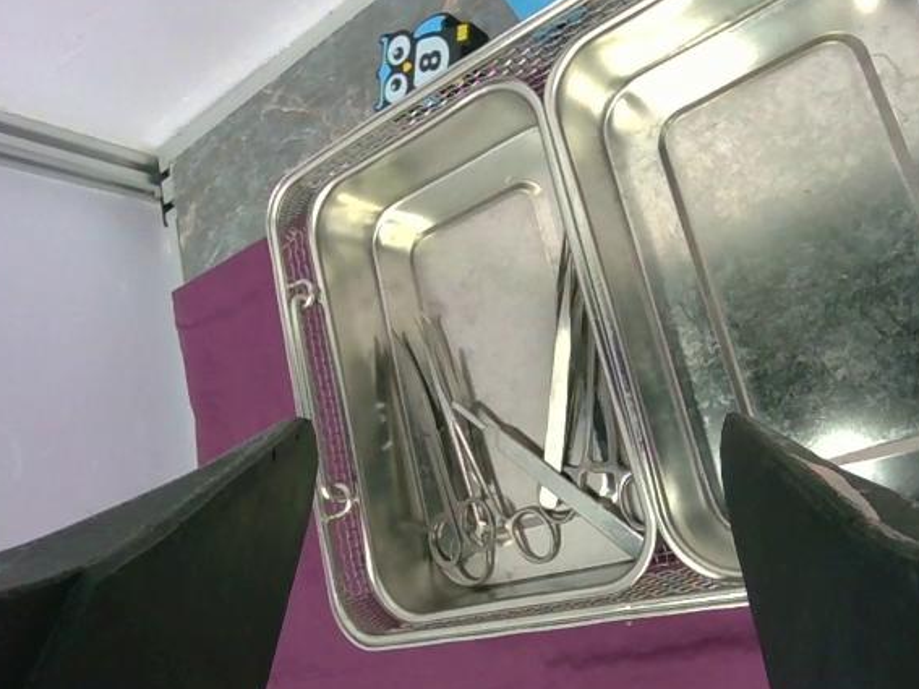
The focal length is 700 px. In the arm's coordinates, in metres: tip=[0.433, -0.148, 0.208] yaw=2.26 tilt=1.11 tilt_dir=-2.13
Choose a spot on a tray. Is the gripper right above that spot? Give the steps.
Tray: at (845, 295)
Spot straight below the gripper: (745, 435)
Gap right in the image: about 0.044 m
Gap up in the image: about 0.055 m
Image right, in the arm's axes = (cos(yaw), sin(yaw)) = (cos(2.26), sin(2.26)) = (-0.636, 0.772)
Image up, in the arm's axes = (-sin(yaw), cos(yaw)) = (-0.772, -0.636)
Move = gap right * image right + gap up * image up = 0.044 * (-0.636, 0.772) + 0.055 * (-0.772, -0.636) = (-0.070, -0.001) m
Target = tip + move = (0.433, -0.148) + (-0.070, -0.001) = (0.363, -0.149) m
Length of the move = sqrt((-0.070)^2 + (-0.001)^2) = 0.070 m
Lined up (within 0.02 m)? 0.070 >= 0.02, so no
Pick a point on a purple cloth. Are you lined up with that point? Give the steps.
Purple cloth: at (621, 676)
Spot straight below the gripper: (745, 435)
Gap right in the image: about -0.066 m
Gap up in the image: about -0.113 m
Image right, in the arm's axes = (cos(yaw), sin(yaw)) = (cos(2.26), sin(2.26)) = (-0.636, 0.772)
Image up, in the arm's axes = (-sin(yaw), cos(yaw)) = (-0.772, -0.636)
Move = gap right * image right + gap up * image up = -0.066 * (-0.636, 0.772) + (-0.113) * (-0.772, -0.636) = (0.129, 0.021) m
Target = tip + move = (0.433, -0.148) + (0.129, 0.021) = (0.562, -0.127) m
Length of the move = sqrt(0.129^2 + 0.021^2) = 0.131 m
Lined up (within 0.02 m)? 0.131 >= 0.02, so no
